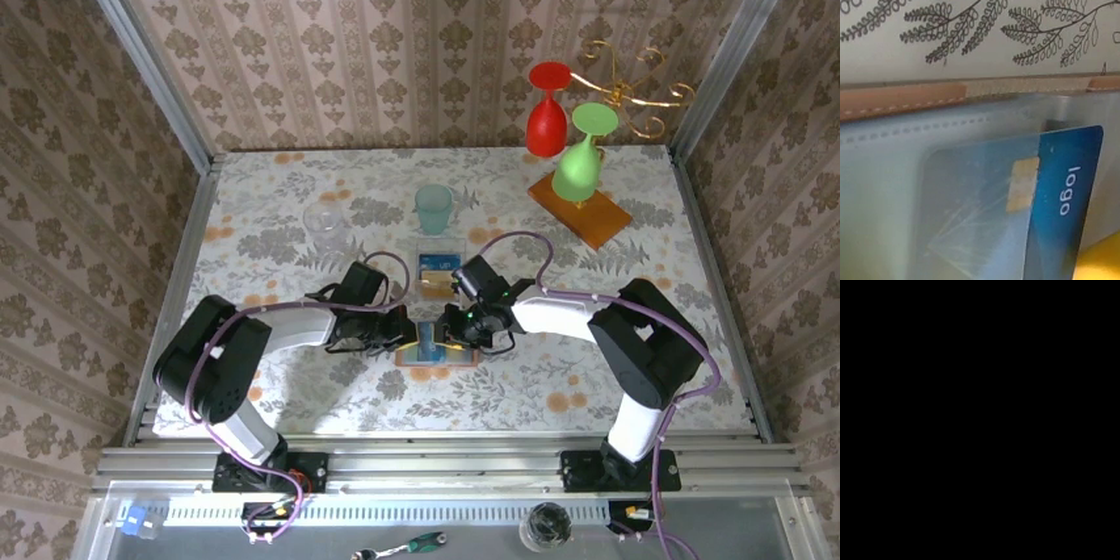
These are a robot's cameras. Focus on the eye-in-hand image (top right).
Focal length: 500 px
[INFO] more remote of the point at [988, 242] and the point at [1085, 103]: The point at [1085, 103]
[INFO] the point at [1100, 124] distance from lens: 13.6 cm
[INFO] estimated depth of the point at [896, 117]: 8.2 cm
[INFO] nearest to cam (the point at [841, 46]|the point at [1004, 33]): The point at [841, 46]
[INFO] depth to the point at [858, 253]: 7.9 cm
